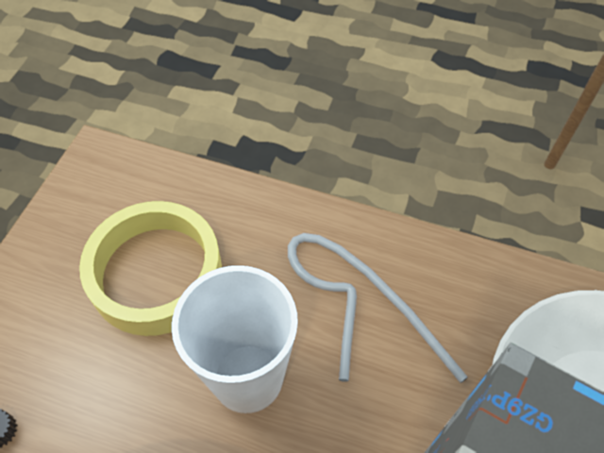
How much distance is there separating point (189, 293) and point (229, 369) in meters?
0.091

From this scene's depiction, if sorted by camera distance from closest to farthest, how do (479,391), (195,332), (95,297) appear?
(479,391) → (195,332) → (95,297)

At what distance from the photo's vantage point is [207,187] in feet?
1.585

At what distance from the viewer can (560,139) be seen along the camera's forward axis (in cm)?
142.7

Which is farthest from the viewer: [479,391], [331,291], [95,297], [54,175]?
[54,175]

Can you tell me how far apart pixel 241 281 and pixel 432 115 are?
1348 mm

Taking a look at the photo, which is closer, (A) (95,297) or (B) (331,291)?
(A) (95,297)

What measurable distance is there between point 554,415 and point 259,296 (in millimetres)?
197

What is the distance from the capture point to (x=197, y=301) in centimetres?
34.3

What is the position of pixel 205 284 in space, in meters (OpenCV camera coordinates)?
(-0.053, 0.032, 0.339)

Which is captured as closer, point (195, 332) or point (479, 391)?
point (479, 391)

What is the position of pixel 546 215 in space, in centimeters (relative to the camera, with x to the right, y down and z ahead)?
(57.2, -2.5, 143.9)

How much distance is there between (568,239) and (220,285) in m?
1.244

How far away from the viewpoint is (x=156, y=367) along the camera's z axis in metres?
0.406

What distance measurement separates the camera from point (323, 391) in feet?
1.305

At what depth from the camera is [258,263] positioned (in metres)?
0.447

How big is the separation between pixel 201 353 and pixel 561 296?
236 mm

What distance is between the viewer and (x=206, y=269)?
41.8 cm

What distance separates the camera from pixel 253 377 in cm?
30.7

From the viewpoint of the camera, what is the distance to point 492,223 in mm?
1428

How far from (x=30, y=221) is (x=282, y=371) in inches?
9.64

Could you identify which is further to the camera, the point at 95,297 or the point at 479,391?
the point at 95,297

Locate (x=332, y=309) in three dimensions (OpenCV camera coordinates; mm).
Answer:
(21, 57, 428)
